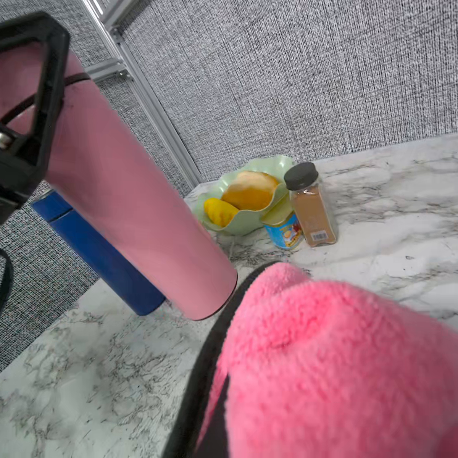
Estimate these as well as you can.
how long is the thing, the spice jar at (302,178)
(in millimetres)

109 mm

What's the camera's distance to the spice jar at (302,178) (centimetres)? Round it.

32 cm

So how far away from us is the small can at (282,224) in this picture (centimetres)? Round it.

37 cm

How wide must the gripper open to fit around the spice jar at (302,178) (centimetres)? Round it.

4 cm

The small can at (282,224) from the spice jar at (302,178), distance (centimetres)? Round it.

8 cm

